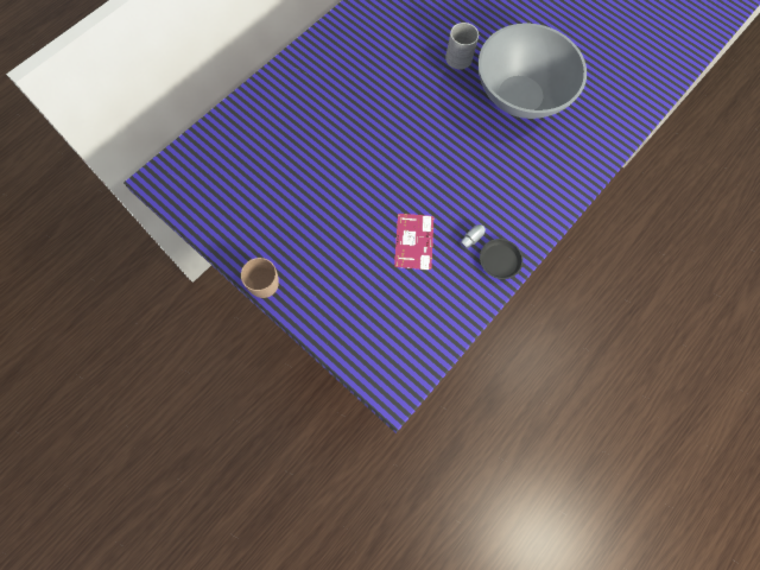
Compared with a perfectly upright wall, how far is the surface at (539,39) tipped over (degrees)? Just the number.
25
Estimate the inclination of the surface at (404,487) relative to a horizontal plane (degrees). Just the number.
0
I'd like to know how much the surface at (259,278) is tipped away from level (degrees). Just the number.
1
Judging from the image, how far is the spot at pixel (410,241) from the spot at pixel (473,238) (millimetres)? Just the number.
92
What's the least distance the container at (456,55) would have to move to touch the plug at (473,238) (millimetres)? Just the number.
287
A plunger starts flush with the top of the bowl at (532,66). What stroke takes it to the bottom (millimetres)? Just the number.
64
